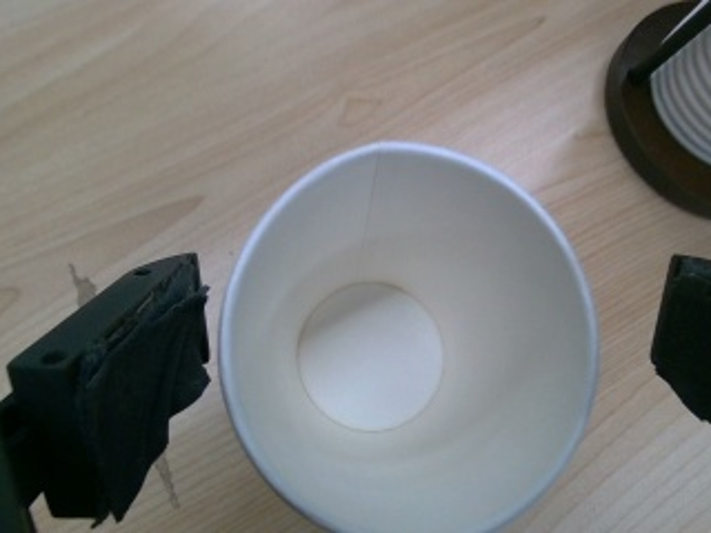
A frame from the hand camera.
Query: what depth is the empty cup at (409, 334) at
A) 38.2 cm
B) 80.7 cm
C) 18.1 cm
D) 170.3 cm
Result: C
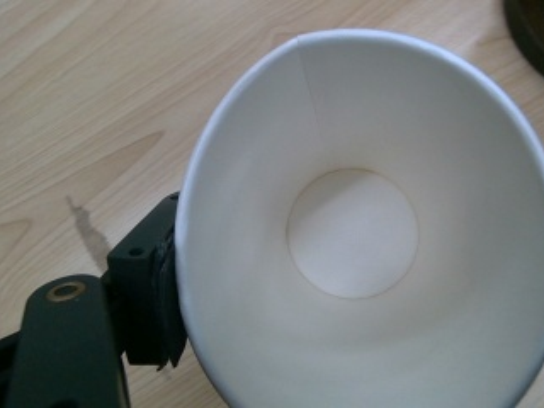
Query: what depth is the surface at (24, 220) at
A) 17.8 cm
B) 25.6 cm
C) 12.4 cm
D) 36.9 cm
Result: A
